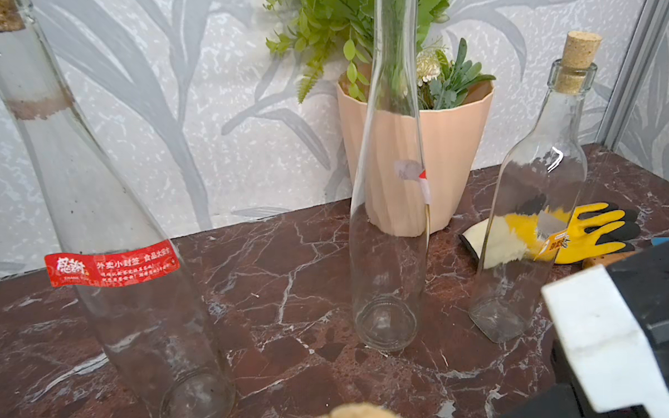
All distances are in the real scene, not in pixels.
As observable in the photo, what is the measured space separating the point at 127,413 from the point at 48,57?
0.983 ft

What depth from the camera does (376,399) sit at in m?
0.344

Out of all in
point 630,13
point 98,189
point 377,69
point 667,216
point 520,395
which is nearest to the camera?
point 98,189

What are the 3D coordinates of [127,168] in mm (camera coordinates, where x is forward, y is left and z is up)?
(540, 278, 47)

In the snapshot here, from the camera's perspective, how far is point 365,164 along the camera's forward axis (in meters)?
0.300

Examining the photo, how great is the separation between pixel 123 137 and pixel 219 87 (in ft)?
0.450

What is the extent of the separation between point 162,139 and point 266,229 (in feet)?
0.584

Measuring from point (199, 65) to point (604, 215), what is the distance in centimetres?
57.2

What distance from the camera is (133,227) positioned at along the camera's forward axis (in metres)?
0.240

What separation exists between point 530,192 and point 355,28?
0.276 m

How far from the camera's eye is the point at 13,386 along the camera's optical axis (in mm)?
387

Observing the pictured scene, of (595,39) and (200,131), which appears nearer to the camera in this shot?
(595,39)

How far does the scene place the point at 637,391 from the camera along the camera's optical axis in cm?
9.7

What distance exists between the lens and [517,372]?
0.355m

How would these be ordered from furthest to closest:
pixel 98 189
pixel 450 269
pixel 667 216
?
pixel 667 216
pixel 450 269
pixel 98 189

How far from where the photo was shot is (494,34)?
0.617 m

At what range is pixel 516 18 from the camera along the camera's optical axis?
2.020 ft

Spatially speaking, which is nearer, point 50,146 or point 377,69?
point 50,146

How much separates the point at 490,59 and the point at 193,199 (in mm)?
522

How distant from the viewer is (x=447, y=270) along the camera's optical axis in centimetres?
48.1

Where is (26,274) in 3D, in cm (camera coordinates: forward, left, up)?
(52.8, 41.0, -8.6)

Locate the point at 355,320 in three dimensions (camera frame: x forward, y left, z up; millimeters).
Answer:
(395, -24, -114)

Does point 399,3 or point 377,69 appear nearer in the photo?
point 399,3
